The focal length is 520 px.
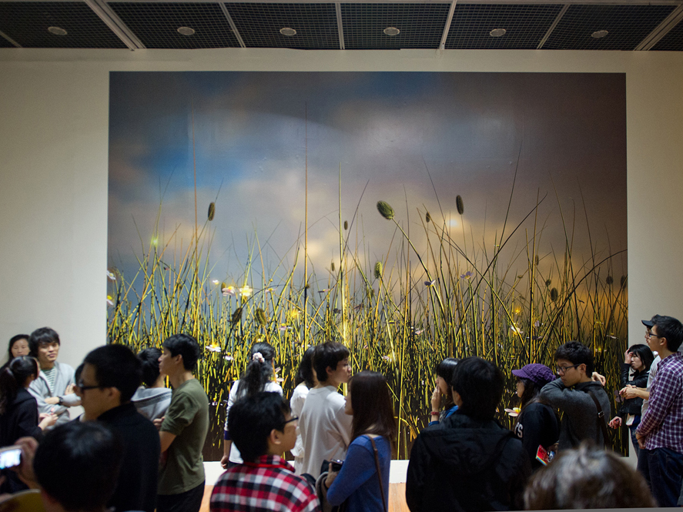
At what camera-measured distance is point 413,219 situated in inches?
179

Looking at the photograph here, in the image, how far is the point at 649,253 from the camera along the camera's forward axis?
14.8 feet

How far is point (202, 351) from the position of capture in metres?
4.45

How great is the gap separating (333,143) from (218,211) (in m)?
1.16

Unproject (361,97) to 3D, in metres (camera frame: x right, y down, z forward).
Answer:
(0.18, -1.39, 4.59)

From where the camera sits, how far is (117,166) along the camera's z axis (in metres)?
4.60

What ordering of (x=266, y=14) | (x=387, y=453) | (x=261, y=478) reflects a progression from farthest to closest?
(x=266, y=14) → (x=387, y=453) → (x=261, y=478)

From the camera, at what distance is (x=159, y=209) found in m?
4.58

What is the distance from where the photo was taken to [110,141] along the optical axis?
181 inches

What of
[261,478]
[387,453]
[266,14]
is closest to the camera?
[261,478]

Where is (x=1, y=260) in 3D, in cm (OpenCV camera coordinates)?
(-294, 4, 456)

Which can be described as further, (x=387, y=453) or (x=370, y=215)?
(x=370, y=215)

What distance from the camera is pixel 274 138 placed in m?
4.58

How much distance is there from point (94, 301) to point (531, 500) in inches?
171

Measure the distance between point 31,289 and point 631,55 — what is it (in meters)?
5.63

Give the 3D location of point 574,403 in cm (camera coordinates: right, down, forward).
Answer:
(118, 75, 263)

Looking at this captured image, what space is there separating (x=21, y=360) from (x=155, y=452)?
1.33 meters

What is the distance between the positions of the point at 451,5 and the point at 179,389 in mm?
3312

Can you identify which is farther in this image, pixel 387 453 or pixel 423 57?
pixel 423 57

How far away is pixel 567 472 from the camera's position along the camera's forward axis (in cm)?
93

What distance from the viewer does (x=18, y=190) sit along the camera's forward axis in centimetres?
459

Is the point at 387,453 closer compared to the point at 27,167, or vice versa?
the point at 387,453

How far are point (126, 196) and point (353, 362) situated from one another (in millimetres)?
2428
